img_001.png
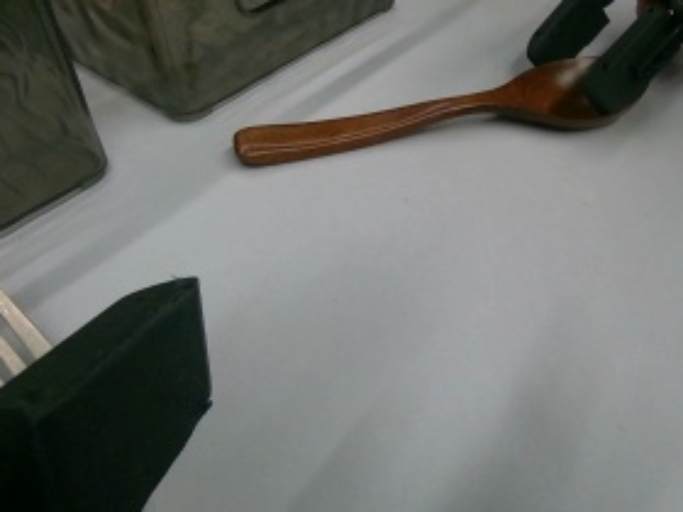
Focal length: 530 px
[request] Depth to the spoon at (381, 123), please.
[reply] Roughly 21.2 cm.
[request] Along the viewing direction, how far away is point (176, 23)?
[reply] Roughly 19.1 cm.
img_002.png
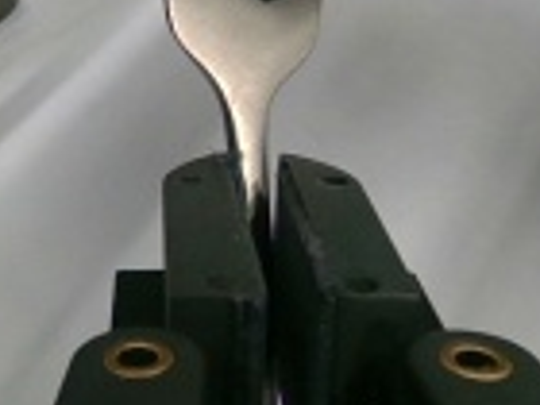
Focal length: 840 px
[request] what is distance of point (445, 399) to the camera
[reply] Roughly 6.7 cm.
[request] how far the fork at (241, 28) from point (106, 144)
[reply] Roughly 12.7 cm.
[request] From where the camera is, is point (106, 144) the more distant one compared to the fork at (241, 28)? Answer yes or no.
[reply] Yes.
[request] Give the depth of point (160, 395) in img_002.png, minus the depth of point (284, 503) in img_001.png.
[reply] -6.4 cm.
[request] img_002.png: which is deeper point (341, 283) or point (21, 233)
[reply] Point (21, 233).
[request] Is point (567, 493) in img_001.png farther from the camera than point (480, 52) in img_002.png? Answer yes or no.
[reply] No.
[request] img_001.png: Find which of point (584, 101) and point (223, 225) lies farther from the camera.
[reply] Point (584, 101).
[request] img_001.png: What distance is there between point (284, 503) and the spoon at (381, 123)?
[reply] Roughly 14.3 cm.
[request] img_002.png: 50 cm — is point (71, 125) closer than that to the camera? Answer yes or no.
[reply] Yes.
